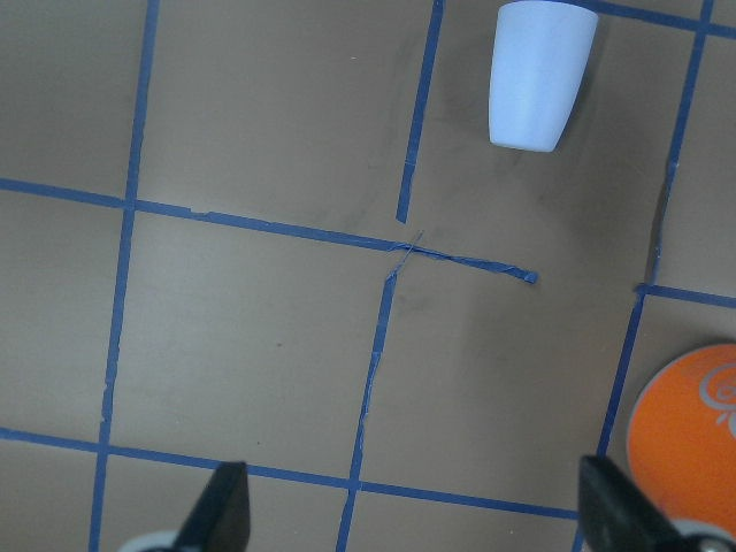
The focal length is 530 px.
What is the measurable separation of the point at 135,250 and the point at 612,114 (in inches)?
17.82

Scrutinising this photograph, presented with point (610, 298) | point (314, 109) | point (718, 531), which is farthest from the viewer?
point (610, 298)

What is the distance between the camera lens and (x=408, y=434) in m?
0.524

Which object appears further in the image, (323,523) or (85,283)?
(323,523)

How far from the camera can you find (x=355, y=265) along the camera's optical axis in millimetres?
498

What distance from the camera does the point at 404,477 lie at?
531 millimetres

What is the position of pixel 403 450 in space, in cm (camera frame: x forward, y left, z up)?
(52.7, -3.3, -17.0)

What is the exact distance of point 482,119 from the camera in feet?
1.579

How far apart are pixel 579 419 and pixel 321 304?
277 millimetres

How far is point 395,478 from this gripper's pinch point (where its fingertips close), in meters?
0.397

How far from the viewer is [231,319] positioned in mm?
503

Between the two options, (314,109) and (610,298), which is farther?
(610,298)

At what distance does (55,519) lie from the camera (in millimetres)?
531

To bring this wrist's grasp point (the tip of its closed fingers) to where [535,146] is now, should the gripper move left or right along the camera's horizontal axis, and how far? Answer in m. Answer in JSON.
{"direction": "right", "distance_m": 0.123}

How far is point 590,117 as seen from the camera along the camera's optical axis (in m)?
0.483

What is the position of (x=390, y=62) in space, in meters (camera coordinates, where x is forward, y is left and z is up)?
(0.471, -0.019, 0.190)

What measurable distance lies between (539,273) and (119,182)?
396mm

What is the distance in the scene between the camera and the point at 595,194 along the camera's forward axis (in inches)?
19.41

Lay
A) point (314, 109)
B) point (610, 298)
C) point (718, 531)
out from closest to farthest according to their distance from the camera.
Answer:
1. point (718, 531)
2. point (314, 109)
3. point (610, 298)

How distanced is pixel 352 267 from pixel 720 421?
325mm

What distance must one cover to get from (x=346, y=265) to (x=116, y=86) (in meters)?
0.257

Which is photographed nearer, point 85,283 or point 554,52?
point 554,52

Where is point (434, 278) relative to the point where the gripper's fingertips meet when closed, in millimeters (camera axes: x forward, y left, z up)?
(341, -49, 57)

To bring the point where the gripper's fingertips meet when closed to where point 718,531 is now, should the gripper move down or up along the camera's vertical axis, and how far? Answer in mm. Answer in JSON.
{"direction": "down", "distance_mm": 128}

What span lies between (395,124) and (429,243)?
11.2cm

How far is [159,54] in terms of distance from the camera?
46.5 cm

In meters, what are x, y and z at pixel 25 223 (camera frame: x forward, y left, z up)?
(0.485, 0.313, 0.050)
